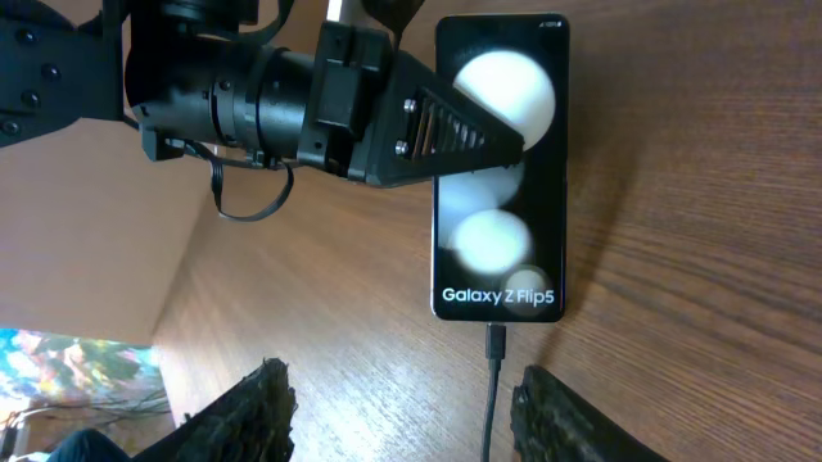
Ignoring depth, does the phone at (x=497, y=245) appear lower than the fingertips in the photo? no
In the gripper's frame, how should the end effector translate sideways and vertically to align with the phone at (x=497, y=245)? right by 4.8 cm, down by 2.9 cm
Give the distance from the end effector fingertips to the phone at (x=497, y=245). 14.0 cm
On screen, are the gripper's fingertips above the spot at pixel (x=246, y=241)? no
